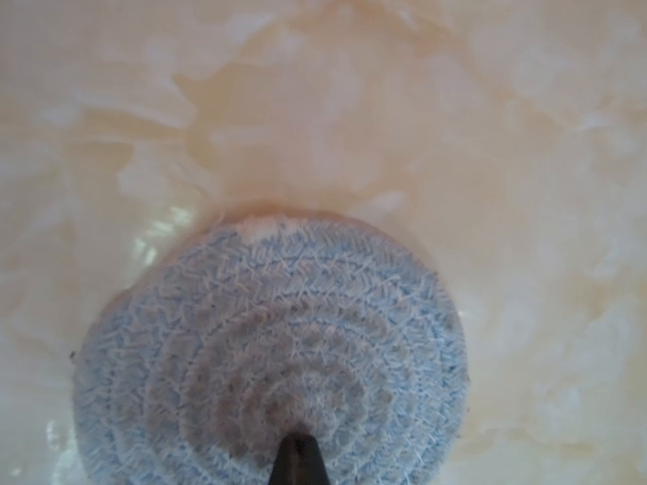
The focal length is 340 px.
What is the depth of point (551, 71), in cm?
8.8
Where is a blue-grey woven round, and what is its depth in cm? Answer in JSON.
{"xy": [293, 326], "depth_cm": 8.7}
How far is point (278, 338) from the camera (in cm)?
8.7
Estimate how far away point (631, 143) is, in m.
0.097
